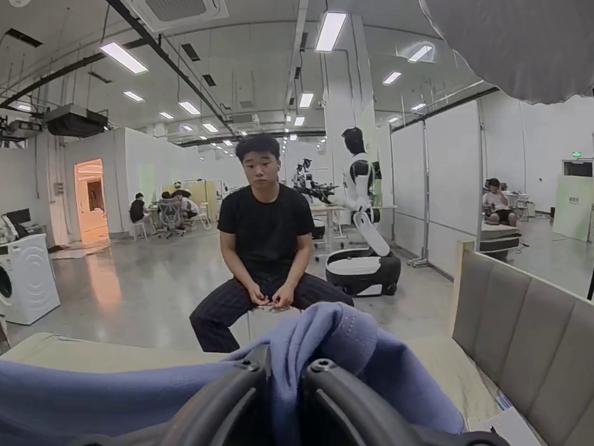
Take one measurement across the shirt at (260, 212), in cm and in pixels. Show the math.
Real size ~ 44.9 cm
Edges: (243, 187), (293, 259)
Size in the image = sqrt((293 - 243)**2 + (259 - 187)**2) = 88 px
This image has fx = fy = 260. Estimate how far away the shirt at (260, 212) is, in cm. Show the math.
Depth = focal length * real size / size in the image = 260 * 44.9 / 88 = 132.7 cm
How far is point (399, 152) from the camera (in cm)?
346.7
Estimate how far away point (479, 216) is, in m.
1.941
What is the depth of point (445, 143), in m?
2.323
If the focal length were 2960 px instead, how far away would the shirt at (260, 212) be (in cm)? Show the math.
Depth = focal length * real size / size in the image = 2960 * 44.9 / 88 = 1510.3 cm
